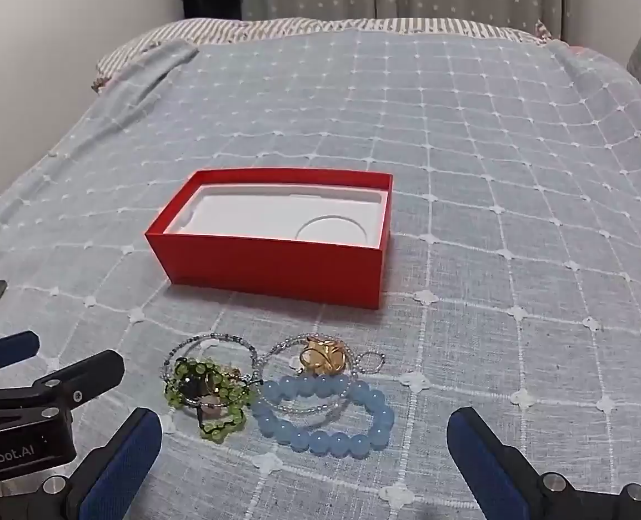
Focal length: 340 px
range the point at column 394, row 37 to the red box at column 274, row 264 (cm)	80.6
closest to lens, the point at column 342, row 475 or the red box at column 274, row 264	point at column 342, row 475
farthest of the gold ornament at column 324, row 357 and the point at column 142, row 288	point at column 142, row 288
depth at the point at column 394, row 37 (cm)	73.4
Distance (the gold ornament at column 324, row 357, the point at column 136, row 316) (cm)	15.9
range to the point at column 136, row 316 (cm)	24.6
range offset the point at column 449, row 320 behind the point at column 216, row 459 (cm)	6.1
